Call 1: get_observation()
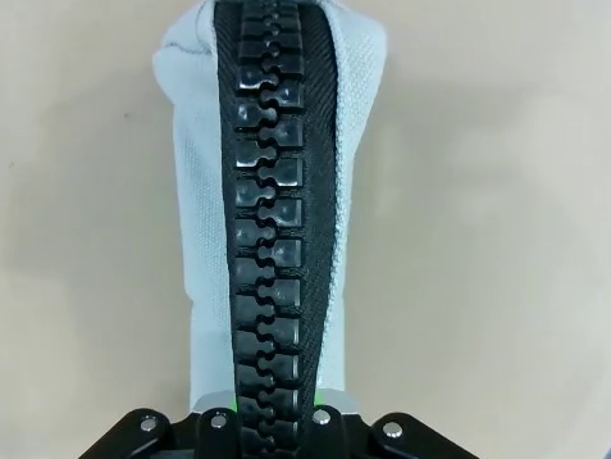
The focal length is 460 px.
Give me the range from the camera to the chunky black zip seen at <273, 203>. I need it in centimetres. 8.5
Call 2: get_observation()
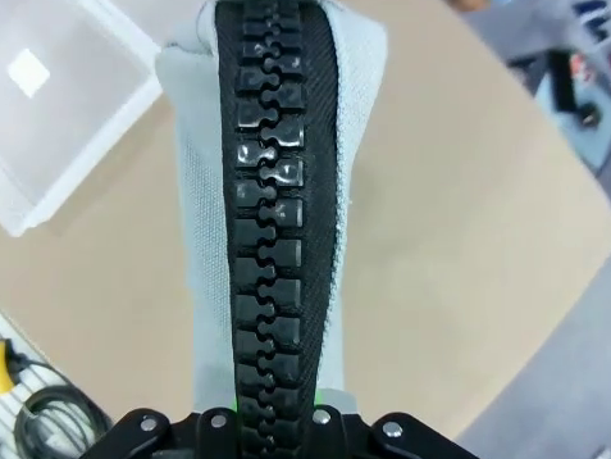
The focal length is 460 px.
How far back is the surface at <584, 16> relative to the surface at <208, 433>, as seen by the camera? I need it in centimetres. 126.6
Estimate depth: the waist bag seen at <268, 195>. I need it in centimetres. 8.1
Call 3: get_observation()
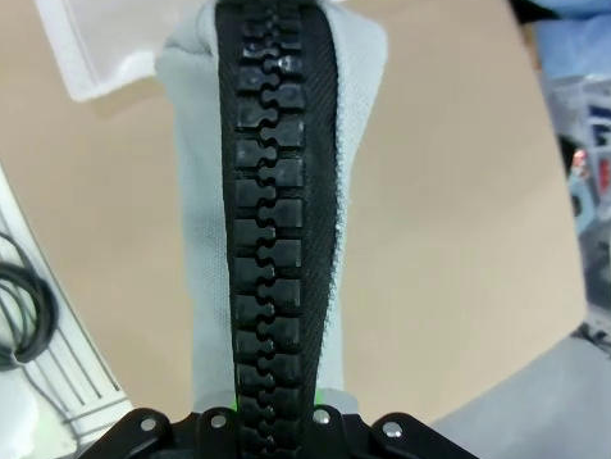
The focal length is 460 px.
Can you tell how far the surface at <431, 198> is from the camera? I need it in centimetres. 50.4
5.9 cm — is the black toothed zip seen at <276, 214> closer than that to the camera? nope
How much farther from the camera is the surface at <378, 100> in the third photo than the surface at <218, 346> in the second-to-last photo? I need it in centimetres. 34.9
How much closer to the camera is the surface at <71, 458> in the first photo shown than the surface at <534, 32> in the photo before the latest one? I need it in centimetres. 122.7
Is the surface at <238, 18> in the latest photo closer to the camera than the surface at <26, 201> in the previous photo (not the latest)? yep
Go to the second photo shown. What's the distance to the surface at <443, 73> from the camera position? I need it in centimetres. 47.8
